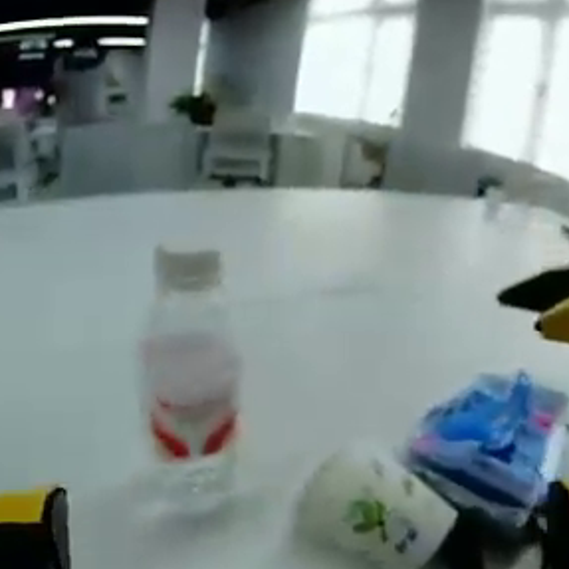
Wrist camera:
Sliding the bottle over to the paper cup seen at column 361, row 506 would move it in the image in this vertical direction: down.
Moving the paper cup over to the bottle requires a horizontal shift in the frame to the left.
